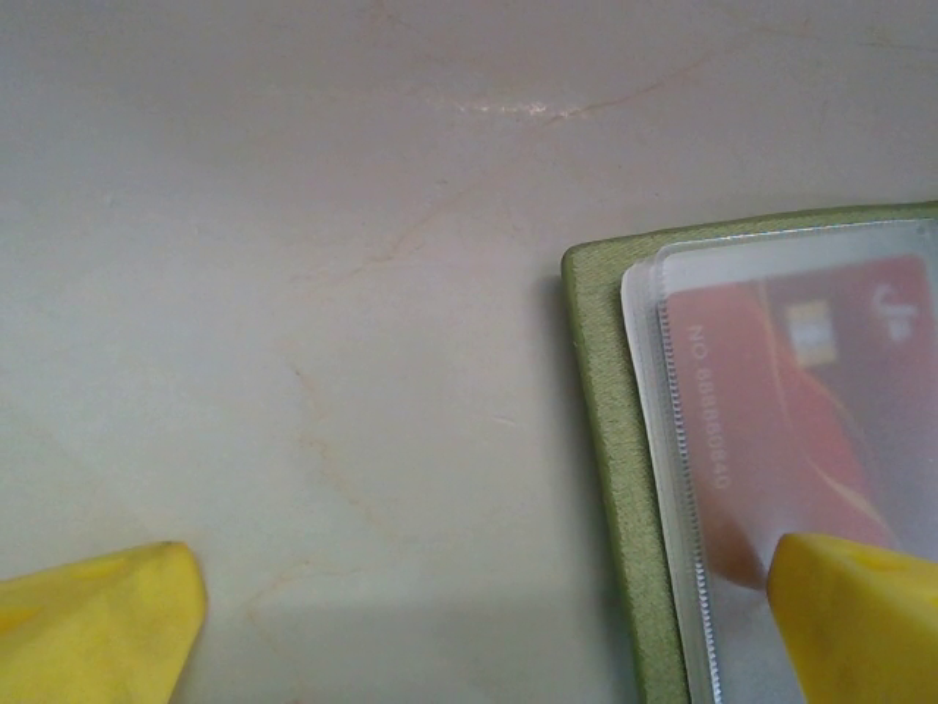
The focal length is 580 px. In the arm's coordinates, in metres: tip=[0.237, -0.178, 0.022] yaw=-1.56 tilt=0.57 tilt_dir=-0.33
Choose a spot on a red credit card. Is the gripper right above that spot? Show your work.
Red credit card: pixel (806, 373)
Spot straight below the gripper: (469, 553)
Error right in the picture ≈ 0.060 m
Error up in the picture ≈ 0.030 m
Picture right, in the arm's axes = (cos(yaw), sin(yaw)) = (cos(-1.56), sin(-1.56)) = (0.011, -1.000)
Picture up, in the arm's axes = (-sin(yaw), cos(yaw)) = (1.000, 0.011)
Move = error right · picture right + error up · picture up = 0.060 · (0.011, -1.000) + 0.030 · (1.000, 0.011) = (0.031, -0.060) m
Goal = tip + move = (0.237, -0.178) + (0.031, -0.060) = (0.268, -0.238) m
Length of the move = √(0.031² + (-0.060)²) = 0.068 m
Lined up (within 0.02 m)? 0.068 ≥ 0.02, so no
